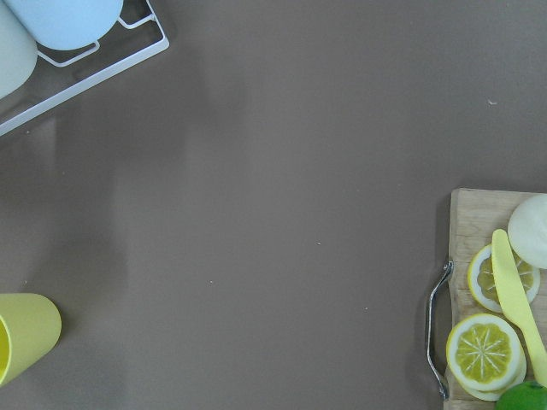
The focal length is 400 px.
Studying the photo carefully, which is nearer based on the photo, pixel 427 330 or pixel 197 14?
pixel 427 330

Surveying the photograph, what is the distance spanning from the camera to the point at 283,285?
351 millimetres

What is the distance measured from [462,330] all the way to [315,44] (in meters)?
0.28

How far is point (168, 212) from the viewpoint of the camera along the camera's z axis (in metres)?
0.36

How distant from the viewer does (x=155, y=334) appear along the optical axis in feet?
1.15

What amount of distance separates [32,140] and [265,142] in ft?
0.71

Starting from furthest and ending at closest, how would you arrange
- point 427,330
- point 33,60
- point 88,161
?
point 88,161 → point 427,330 → point 33,60

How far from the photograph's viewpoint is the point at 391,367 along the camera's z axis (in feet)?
1.12

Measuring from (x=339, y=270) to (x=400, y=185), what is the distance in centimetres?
9.3

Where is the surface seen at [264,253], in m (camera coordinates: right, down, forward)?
(-0.008, 0.041, 0.353)

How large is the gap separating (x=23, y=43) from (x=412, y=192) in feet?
1.06

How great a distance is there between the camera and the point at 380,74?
36.3cm

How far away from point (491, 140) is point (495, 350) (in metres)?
0.18

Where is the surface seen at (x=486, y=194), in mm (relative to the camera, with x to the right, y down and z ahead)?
(180, -11, 336)

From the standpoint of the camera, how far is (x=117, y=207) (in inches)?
14.19

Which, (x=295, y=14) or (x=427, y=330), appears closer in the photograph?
(x=427, y=330)

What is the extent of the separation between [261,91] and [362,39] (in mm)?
105

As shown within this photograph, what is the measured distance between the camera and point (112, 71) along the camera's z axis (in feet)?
1.20

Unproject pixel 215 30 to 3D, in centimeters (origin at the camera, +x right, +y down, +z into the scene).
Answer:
(-5.4, -16.5, 37.1)

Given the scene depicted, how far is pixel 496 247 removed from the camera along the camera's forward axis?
32.6cm

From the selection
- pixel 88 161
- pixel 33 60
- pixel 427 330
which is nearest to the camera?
pixel 33 60

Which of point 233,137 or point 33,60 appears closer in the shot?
point 33,60

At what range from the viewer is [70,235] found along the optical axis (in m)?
0.36
